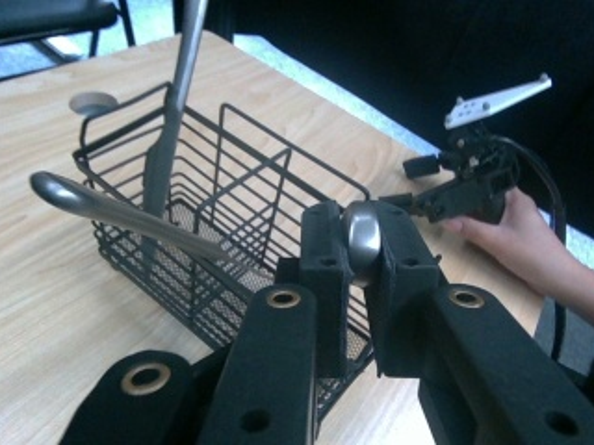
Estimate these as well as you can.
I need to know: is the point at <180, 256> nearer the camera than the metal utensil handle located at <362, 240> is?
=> nope
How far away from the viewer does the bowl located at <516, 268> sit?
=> I don't see a bowl.
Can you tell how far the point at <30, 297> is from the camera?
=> about 302 mm
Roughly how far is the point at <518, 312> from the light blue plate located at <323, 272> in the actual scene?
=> No light blue plate in view, so I can't say.
